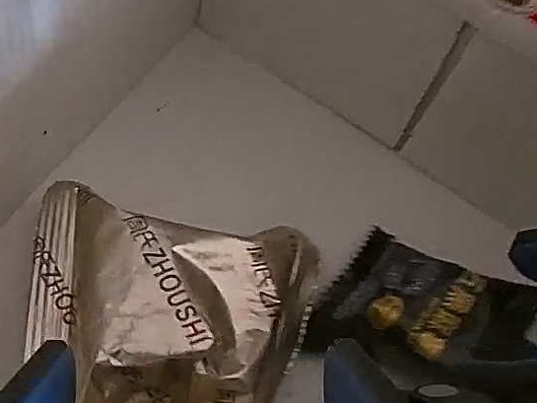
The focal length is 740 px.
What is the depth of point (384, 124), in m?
0.28
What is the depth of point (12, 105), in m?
0.22
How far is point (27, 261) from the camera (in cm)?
25.2
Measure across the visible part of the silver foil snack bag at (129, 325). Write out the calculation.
True size ~ 8.3 cm
Edges: (30, 304), (289, 359)
Size in the image = sqrt((289 - 30)**2 + (359 - 304)**2) = 265 px
